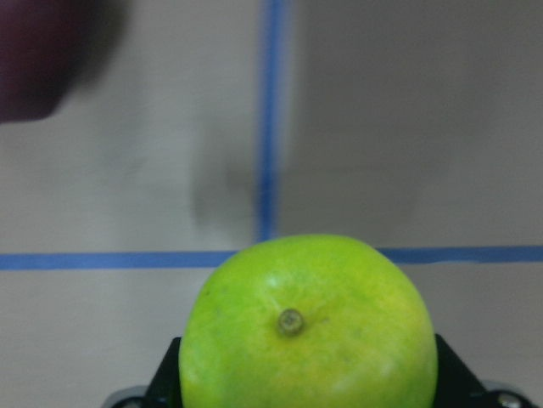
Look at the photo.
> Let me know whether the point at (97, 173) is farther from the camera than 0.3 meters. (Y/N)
N
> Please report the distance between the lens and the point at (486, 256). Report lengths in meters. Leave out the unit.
0.222
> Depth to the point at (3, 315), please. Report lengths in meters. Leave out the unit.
0.231
